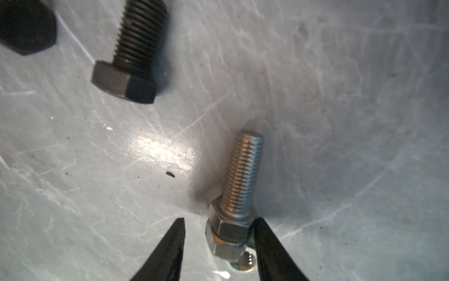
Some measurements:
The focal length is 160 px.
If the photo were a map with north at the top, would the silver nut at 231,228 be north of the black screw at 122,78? no
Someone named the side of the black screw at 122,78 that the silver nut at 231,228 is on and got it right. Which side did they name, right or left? right
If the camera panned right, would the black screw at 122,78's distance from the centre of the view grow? yes
